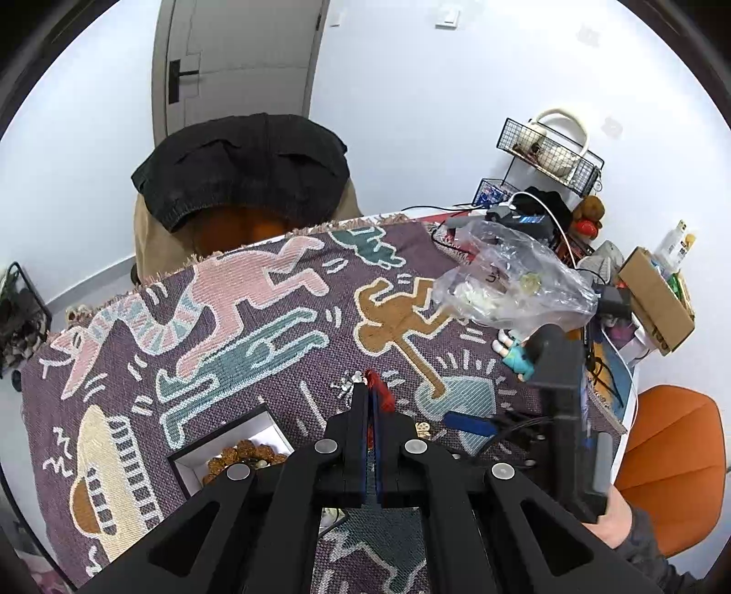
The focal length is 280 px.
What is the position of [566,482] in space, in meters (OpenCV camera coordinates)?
(0.129, 0.107, 0.125)

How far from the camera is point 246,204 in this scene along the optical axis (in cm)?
51.4

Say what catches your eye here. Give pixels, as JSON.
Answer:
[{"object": "red cord", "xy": [383, 392]}]

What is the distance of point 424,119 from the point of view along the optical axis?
831mm

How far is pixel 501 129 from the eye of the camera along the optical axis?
64.7 cm

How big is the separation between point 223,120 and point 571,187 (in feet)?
2.700

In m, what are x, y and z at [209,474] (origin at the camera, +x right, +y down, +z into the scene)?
(-0.141, 0.140, 0.194)

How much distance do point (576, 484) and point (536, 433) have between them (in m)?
0.082

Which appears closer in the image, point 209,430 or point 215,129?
point 209,430

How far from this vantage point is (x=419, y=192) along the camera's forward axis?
3.329ft

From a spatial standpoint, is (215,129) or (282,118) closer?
(215,129)

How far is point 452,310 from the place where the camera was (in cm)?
37.9

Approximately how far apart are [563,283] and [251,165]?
0.614 meters

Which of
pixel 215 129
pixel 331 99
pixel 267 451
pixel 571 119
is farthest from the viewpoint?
pixel 331 99

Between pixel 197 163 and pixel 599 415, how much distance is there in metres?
0.841

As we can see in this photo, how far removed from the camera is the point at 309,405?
28.1 cm

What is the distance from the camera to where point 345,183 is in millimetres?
596

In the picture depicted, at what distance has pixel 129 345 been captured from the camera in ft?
0.867
